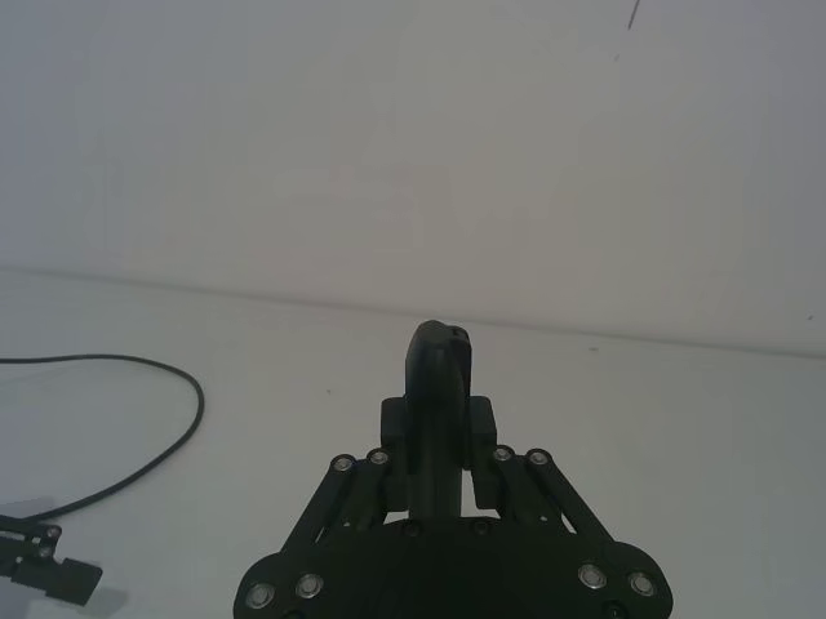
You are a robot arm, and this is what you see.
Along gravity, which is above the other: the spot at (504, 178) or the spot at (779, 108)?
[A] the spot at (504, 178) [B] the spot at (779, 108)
B
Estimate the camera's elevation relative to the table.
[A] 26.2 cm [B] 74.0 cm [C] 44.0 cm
A
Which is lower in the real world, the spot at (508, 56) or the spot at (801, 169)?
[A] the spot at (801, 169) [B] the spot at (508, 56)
A
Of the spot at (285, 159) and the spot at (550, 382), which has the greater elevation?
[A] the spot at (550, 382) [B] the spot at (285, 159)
B
